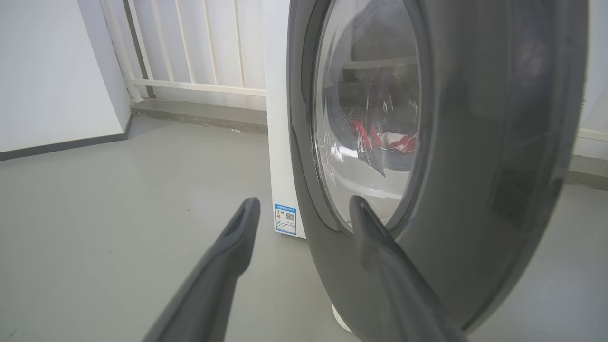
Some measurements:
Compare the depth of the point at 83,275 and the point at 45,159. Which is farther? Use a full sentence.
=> As for the point at 83,275 and the point at 45,159, the farther away is the point at 45,159.
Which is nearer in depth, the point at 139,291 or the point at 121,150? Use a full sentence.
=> Of the two, the point at 139,291 and the point at 121,150, the one nearest the camera is the point at 139,291.
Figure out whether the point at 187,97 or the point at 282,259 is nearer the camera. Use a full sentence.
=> In this photo, of the point at 282,259 and the point at 187,97, the one closer to the camera is the point at 282,259.
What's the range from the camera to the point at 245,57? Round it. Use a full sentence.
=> The estimated depth of the point at 245,57 from the camera is 117 centimetres.
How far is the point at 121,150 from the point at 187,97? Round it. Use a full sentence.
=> The vector from the point at 121,150 to the point at 187,97 has a length of 49 centimetres.
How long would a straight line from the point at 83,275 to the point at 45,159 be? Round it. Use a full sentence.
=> The point at 83,275 and the point at 45,159 sit about 95 centimetres from each other.
